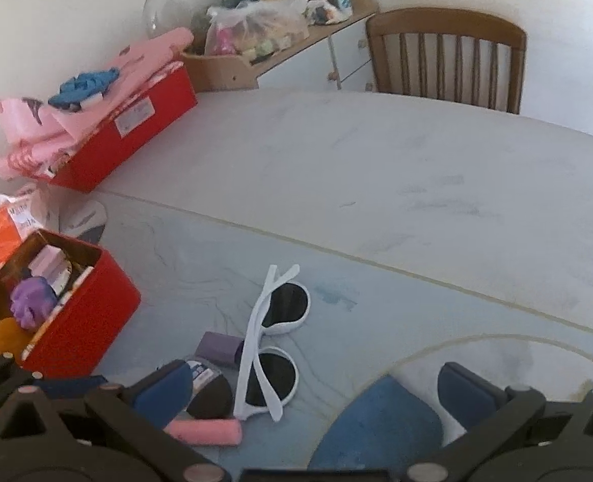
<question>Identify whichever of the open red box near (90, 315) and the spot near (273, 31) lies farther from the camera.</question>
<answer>Of the open red box near (90, 315) and the spot near (273, 31), the more remote from the camera is the spot near (273, 31).</answer>
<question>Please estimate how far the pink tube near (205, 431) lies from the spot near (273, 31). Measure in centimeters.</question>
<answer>The distance from the pink tube near (205, 431) to the spot near (273, 31) is 75.4 cm.</answer>
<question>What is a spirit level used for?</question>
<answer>It is used to check whether a surface is perfectly horizontal or vertical.</answer>
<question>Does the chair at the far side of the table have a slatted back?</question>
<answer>Yes, it does.</answer>
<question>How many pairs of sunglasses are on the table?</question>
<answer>One pair.</answer>
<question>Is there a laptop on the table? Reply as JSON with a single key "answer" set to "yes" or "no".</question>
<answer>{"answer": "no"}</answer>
